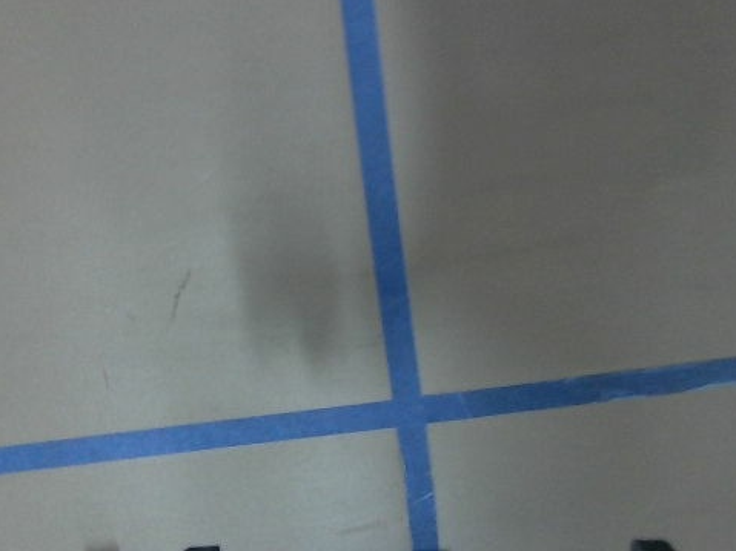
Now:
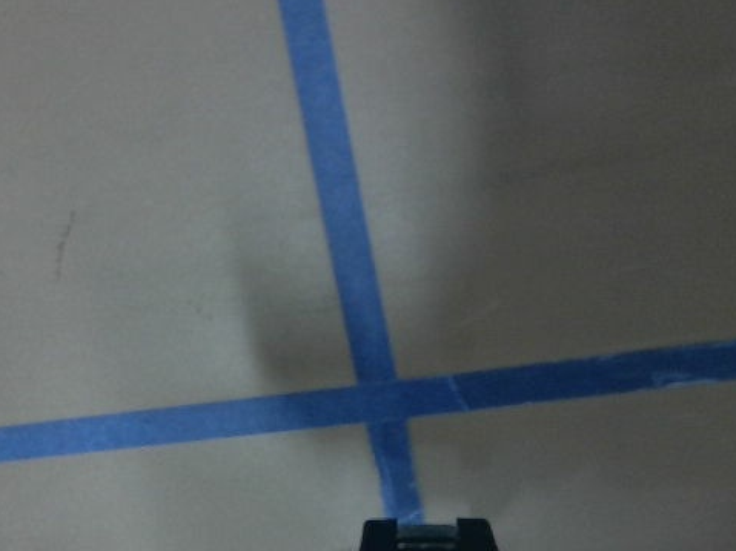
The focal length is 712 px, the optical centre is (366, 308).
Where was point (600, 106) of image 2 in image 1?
[567, 208]
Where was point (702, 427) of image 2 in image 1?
[636, 429]
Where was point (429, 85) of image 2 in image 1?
[452, 189]
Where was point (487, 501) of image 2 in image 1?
[480, 486]
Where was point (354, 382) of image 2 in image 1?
[390, 398]
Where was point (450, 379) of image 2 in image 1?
[460, 395]
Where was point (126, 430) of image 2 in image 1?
[216, 434]
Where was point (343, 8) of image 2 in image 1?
[394, 135]
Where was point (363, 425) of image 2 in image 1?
[395, 429]
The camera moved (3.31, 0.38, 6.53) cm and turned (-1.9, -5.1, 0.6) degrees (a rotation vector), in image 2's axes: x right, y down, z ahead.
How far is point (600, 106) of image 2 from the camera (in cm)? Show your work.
Match in image 1: (567, 208)
Lens distortion: small
Without the rotation = (567, 208) rotated by (1.9, 5.1, -0.6) degrees = (637, 178)
Parallax in y = 178 - 106 = 72 px
Pixels from centre = 178 - 308 = -130 px
Depth = (focal length * move down - pixels from centre * move ahead) / parallax = (712 * 0.38 - (-130) * 6.53) / 72 = (270.56 - (-848.9)) / 72 = 1119.46 / 72 = 15.5 cm
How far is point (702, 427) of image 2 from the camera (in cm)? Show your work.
Match in image 1: (636, 429)
Lens distortion: small
Without the rotation = (636, 429) rotated by (1.9, 5.1, -0.6) degrees = (711, 406)
Parallax in y = 406 - 427 = -21 px
Pixels from centre = 406 - 308 = 98 px
Depth = (focal length * move down - pixels from centre * move ahead) / parallax = (712 * 0.38 - 98 * 6.53) / (-21) = (270.56 - 639.94) / (-21) = -369.38 / (-21) = 17.6 cm
